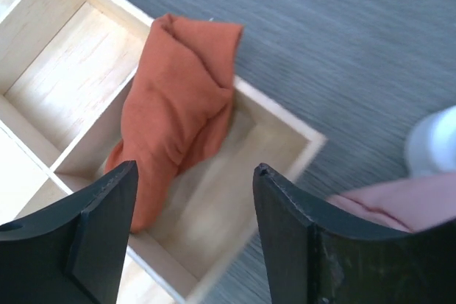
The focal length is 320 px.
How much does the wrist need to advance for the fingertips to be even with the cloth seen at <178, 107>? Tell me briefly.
Roughly 4.0 centimeters.

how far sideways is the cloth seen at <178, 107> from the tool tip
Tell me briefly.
For the cloth seen at <178, 107>: 0.8 centimeters left.

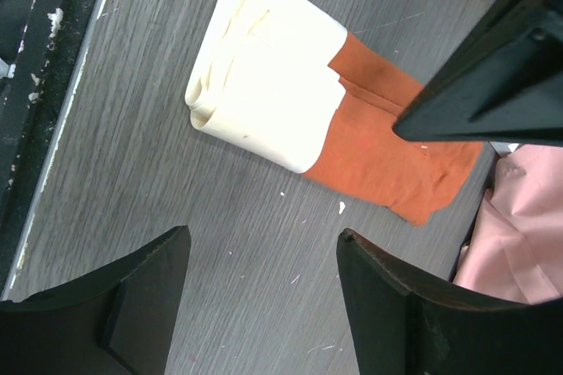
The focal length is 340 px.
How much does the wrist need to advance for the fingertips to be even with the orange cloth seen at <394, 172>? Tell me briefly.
Roughly 8.8 centimeters.

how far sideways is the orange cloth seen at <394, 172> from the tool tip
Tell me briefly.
For the orange cloth seen at <394, 172>: 9.7 centimeters right.

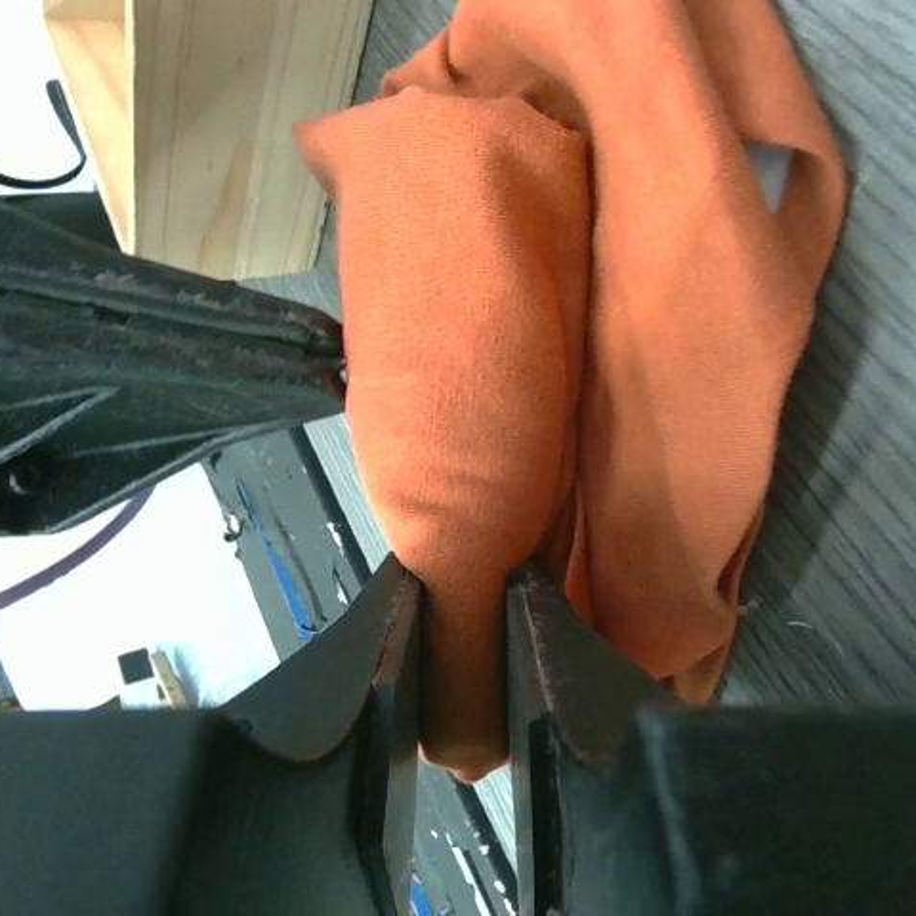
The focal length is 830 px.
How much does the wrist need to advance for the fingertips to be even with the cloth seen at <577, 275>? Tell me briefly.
Roughly 1.7 centimeters.

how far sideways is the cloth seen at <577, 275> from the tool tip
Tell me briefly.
For the cloth seen at <577, 275>: 1.7 centimeters right.

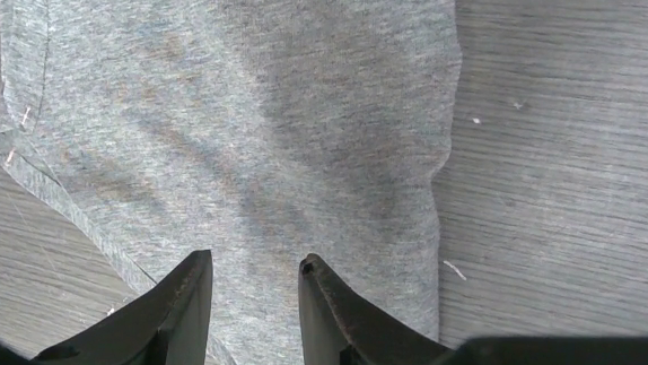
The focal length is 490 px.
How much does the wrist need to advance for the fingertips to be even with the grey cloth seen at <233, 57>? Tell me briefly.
Roughly 6.6 centimeters.

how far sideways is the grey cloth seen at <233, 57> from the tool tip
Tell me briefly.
For the grey cloth seen at <233, 57>: 0.7 centimeters left.

